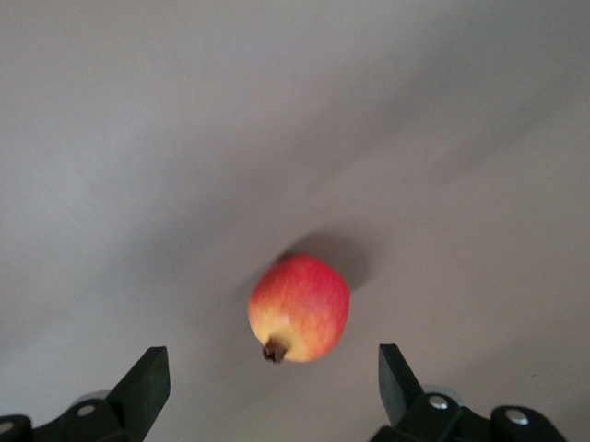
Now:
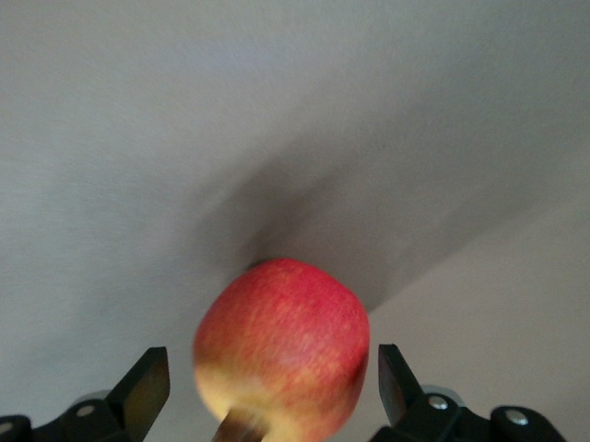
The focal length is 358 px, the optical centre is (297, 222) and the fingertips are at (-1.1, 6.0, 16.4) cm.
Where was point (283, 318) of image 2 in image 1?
[302, 291]
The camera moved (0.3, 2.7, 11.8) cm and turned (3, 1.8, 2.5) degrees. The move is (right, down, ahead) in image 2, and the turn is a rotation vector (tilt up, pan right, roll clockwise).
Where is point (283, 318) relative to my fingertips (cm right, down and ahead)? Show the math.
Match in image 1: (302, 291)
Lens distortion: small
Without the rotation = (302, 291) rotated by (-3, -1.8, -2.5) degrees = (294, 311)
Parallax in x = 294 - 283 = 11 px
Pixels from centre = 294 - 297 = -3 px
Depth = (focal length · move right - pixels from centre · move ahead) / parallax = (358 · 0.3 - (-3) · 11.8) / 11 = (107.4 - (-35.4)) / 11 = 142.8 / 11 = 13.0 cm
Right of the camera = (x - centre x) · depth / focal length = (283 - 297) · 13.0 / 358 = -0.5 cm
Down from the camera = (y - centre y) · depth / focal length = (318 - 222) · 13.0 / 358 = 3.5 cm
From the fingertips = (right, down, depth) - fingertips = (-0.5, 3.5, 13.0) - (-1.1, 6.0, 16.4) = (0.6, -2.5, -3.4) cm
Would closing now pinch that exact spot? no
